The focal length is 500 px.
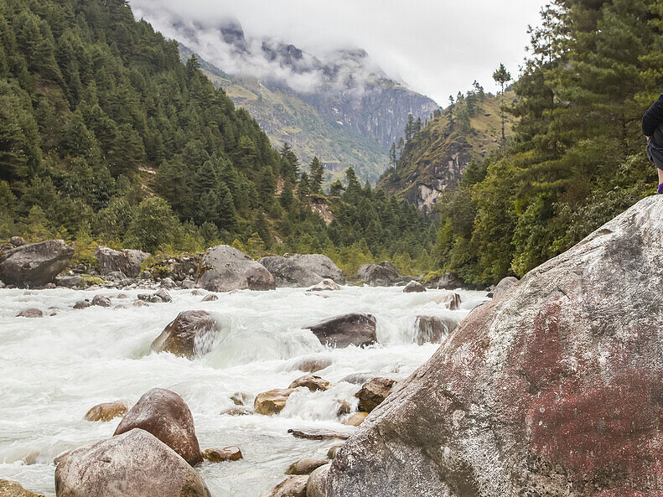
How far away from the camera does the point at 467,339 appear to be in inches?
144

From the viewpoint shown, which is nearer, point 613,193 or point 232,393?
point 232,393

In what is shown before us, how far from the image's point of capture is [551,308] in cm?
342

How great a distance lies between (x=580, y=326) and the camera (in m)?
3.29

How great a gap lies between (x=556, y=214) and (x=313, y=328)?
50.4 feet

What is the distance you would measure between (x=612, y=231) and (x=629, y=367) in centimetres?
107

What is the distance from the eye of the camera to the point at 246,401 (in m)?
11.6

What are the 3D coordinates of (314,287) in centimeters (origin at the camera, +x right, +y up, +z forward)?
(-118, -294, 3807)

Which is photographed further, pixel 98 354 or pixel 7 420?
pixel 98 354

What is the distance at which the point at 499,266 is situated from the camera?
34.4m

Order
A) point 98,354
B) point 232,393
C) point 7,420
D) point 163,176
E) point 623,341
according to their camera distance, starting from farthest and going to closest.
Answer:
point 163,176, point 98,354, point 232,393, point 7,420, point 623,341

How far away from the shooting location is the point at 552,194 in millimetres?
25490

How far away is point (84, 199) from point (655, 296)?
69.8 m

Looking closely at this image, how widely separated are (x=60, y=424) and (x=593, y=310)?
32.3 feet

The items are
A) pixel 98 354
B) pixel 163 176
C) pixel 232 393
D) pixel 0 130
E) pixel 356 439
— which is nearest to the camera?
pixel 356 439

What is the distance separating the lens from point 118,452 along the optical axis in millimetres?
6329

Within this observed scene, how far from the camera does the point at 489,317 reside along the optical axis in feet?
12.0

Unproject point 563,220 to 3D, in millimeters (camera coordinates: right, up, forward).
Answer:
(11285, 1380, 23143)

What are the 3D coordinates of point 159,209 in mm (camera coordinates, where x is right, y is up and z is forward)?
(-18237, 4227, 54950)

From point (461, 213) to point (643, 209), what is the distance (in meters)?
44.2

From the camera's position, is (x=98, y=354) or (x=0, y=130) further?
(x=0, y=130)

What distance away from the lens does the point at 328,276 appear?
2101 inches

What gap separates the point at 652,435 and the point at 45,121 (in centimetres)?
8540
